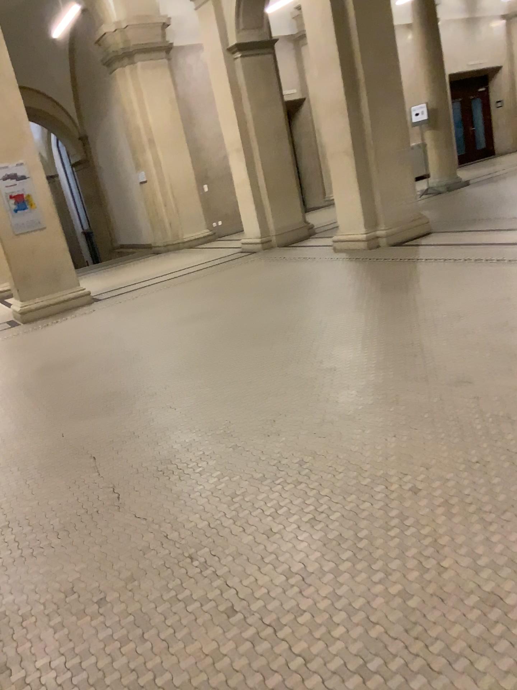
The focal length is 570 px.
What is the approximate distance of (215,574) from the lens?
2039mm

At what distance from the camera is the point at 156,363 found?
4.64 meters

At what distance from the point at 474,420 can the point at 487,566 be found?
990 mm

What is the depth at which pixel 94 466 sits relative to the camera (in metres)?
3.11

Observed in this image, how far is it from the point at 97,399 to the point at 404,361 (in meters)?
2.18

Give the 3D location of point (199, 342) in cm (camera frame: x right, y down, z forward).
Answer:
(-50, 4, 496)

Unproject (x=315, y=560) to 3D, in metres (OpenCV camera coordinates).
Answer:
(0.20, 0.78, 2.00)

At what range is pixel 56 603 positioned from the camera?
6.80 ft

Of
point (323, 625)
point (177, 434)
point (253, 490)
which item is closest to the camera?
point (323, 625)

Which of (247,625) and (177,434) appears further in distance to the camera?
(177,434)

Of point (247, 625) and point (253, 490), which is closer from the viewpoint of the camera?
point (247, 625)

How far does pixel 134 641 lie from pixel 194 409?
183 cm

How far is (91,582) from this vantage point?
2.14 metres

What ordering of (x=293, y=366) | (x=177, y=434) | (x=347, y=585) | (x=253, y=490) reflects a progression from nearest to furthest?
1. (x=347, y=585)
2. (x=253, y=490)
3. (x=177, y=434)
4. (x=293, y=366)

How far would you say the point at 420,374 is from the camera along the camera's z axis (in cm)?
333

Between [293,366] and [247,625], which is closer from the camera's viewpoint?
[247,625]

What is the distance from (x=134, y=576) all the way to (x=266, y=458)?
0.88 m

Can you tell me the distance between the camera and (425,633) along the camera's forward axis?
1615 millimetres

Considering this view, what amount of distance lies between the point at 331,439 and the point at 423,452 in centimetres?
47

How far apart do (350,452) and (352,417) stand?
0.37 m

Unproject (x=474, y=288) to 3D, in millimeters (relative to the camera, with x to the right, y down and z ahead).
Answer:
(1769, -400, 4656)

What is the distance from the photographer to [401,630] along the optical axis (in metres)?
1.64

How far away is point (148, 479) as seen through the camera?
282cm
